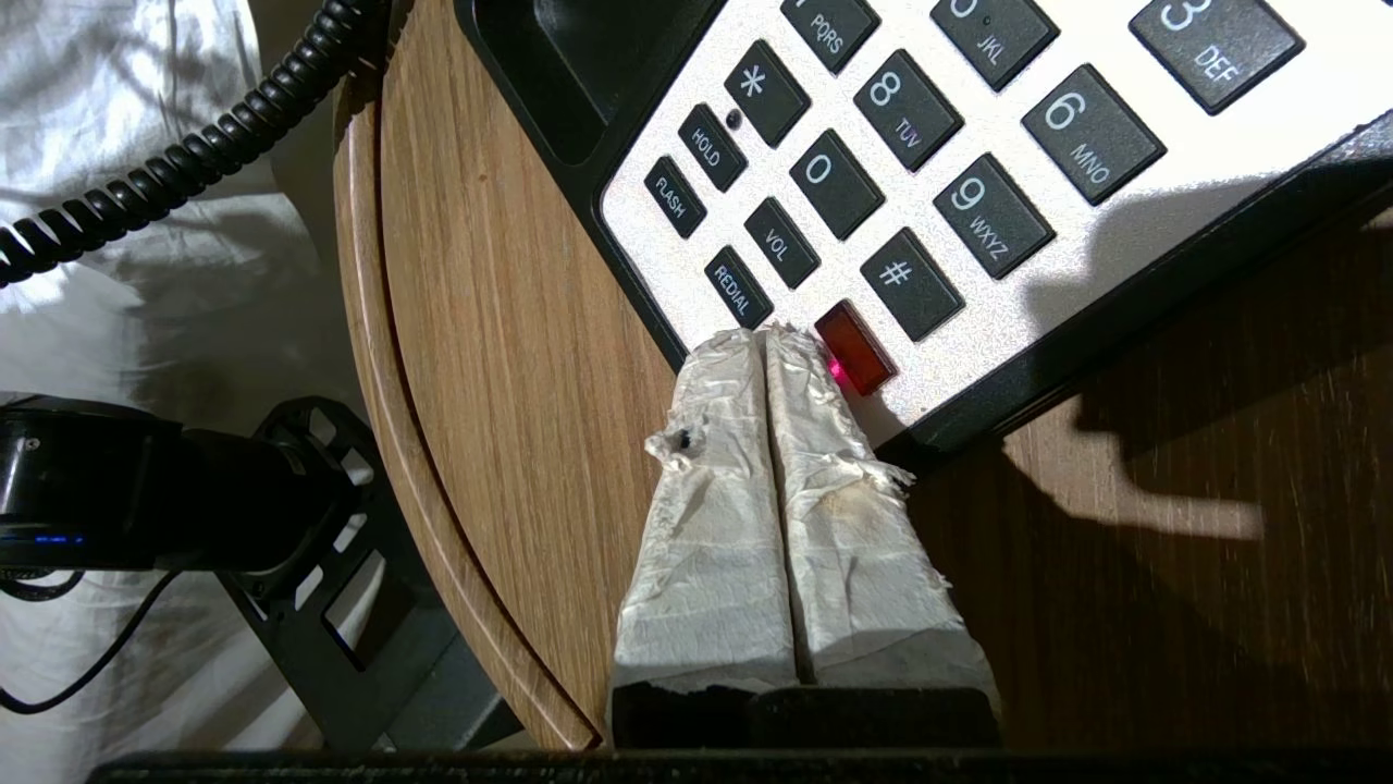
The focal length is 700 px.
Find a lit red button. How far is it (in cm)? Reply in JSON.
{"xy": [854, 346], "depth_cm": 11.5}
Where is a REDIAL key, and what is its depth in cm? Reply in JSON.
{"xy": [738, 285], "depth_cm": 12.8}
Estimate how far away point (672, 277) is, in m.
0.14
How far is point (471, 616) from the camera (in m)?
0.23
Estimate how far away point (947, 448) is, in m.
0.11
